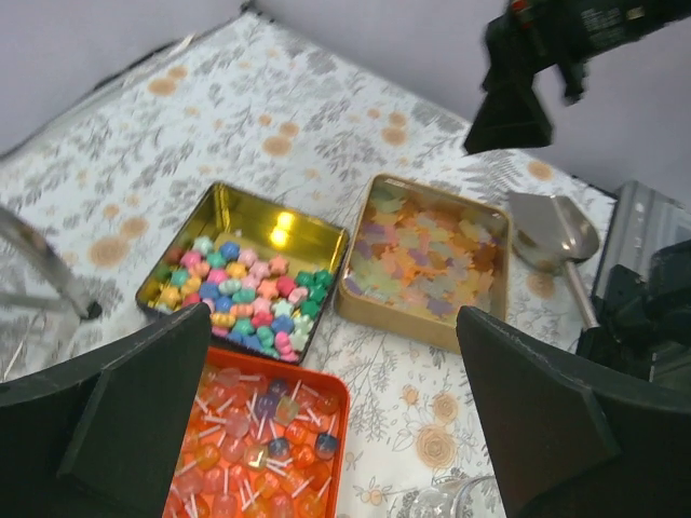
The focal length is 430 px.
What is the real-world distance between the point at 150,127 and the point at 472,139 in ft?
1.452

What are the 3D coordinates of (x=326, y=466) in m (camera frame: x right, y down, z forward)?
(-0.010, 0.189, 0.390)

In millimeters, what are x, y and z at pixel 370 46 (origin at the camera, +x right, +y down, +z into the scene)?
(60, -380, 740)

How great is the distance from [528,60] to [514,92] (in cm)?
2.2

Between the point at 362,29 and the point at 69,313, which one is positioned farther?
the point at 362,29

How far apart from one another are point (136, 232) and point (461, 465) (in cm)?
43.7

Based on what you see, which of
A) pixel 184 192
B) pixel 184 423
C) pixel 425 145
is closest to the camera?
pixel 184 423

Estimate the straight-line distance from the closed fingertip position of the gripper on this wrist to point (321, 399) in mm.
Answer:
295

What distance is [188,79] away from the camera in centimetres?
64.6

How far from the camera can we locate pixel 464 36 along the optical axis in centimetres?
64.8

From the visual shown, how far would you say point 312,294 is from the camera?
1.538 ft

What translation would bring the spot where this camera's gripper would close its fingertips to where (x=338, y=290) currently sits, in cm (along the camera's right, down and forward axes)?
(0.3, 1.2, 30.2)

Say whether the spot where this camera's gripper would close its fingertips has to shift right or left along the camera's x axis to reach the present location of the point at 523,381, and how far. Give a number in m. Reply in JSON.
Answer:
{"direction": "right", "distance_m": 0.045}

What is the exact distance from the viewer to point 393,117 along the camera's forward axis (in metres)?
0.676

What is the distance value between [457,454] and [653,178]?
22.12 inches

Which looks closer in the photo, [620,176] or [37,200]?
[37,200]

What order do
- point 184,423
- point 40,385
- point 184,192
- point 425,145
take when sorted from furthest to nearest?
point 425,145 → point 184,192 → point 184,423 → point 40,385

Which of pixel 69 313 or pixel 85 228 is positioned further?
pixel 85 228

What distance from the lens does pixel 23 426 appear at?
6.3 centimetres

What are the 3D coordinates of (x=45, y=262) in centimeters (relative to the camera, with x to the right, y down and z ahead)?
(-24.4, 0.0, 35.1)

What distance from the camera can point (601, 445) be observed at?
0.228 ft

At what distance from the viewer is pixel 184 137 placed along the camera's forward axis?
584 mm

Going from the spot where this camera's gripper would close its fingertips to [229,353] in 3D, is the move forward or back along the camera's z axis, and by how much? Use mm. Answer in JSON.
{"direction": "forward", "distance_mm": 249}

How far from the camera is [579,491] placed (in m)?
0.076

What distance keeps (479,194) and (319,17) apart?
1.437 feet

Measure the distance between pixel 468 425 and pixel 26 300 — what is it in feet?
1.562

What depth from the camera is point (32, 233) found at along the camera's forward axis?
333 millimetres
